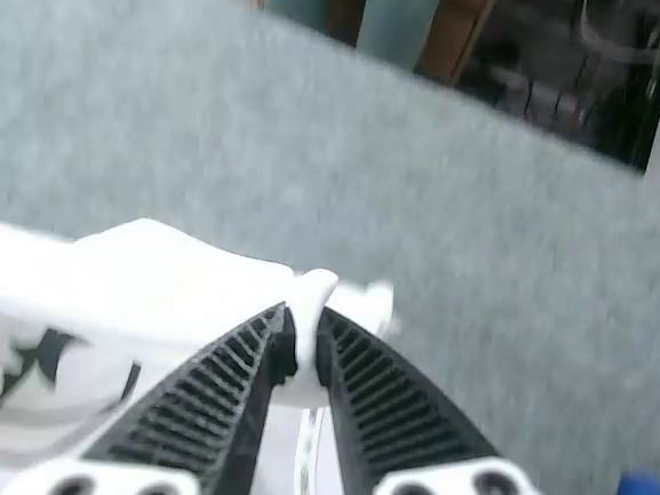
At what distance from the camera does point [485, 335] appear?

Depth: 27.7 cm.

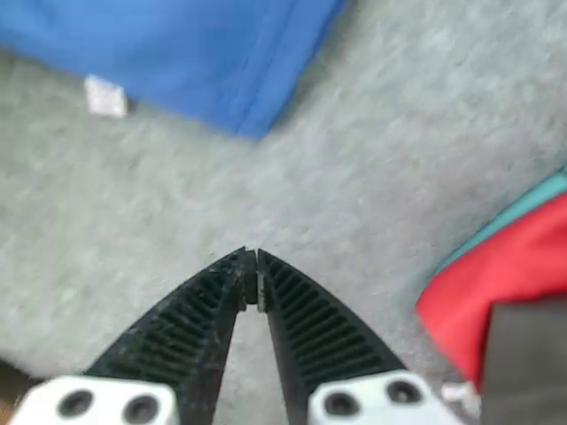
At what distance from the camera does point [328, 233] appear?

Depth: 19.1 cm.

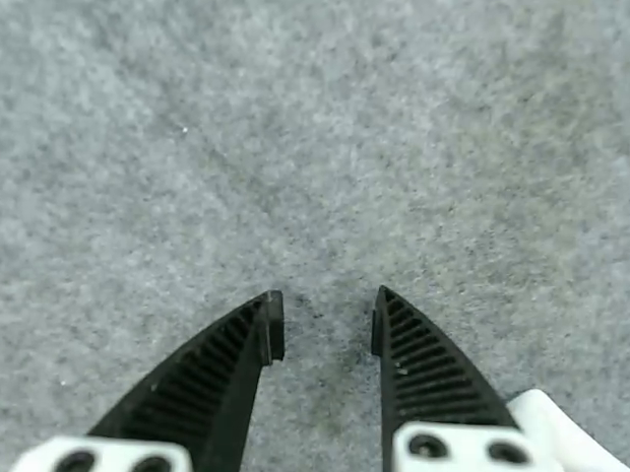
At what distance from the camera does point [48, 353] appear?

Depth: 12.5 cm.

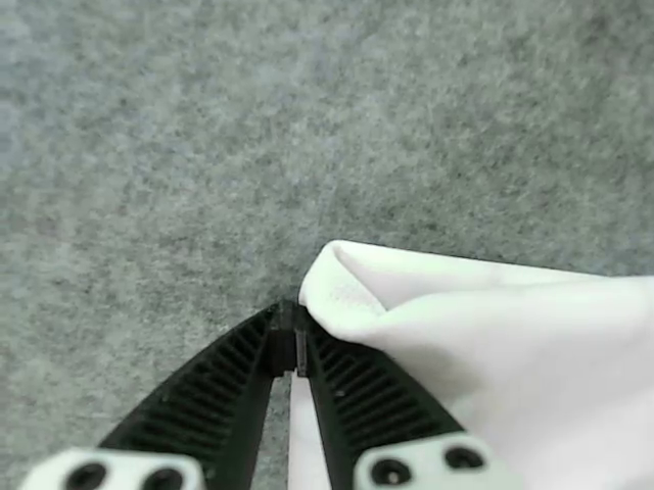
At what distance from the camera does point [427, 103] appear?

Depth: 10.2 cm.

